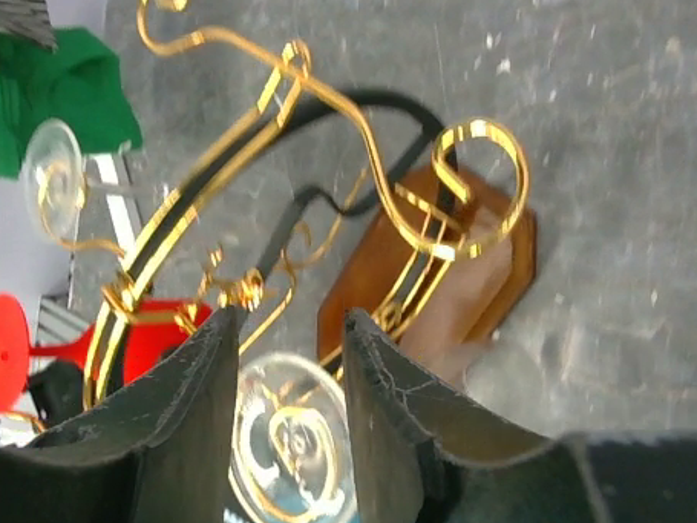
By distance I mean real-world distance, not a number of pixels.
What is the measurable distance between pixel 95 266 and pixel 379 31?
1.679 ft

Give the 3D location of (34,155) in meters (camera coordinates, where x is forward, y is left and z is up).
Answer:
(0.339, 0.187, 0.063)

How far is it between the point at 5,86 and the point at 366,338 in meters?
0.527

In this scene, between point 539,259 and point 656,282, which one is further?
point 539,259

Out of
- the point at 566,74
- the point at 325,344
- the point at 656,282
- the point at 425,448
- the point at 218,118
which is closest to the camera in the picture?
the point at 425,448

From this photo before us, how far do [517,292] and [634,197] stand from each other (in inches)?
3.90

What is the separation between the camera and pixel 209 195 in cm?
25.8

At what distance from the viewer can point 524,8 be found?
1.490 ft

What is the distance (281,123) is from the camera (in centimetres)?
26.0

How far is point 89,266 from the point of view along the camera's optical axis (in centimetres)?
81.3

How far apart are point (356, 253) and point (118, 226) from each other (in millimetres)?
364

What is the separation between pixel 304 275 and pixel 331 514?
1.234 ft

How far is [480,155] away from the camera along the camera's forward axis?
0.472 m

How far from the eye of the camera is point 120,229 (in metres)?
0.732

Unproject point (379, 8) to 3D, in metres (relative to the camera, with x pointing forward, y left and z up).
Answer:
(0.531, -0.026, 0.224)

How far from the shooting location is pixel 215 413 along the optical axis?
100 mm

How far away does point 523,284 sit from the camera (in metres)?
0.442

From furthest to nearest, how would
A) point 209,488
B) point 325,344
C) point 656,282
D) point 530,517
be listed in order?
point 325,344 → point 656,282 → point 209,488 → point 530,517

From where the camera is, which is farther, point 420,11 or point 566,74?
point 420,11

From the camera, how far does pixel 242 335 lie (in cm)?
62.3

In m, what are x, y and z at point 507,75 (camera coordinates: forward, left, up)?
(0.461, -0.119, 0.140)

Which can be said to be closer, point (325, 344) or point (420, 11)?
point (420, 11)

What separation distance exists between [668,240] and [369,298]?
22.2 centimetres
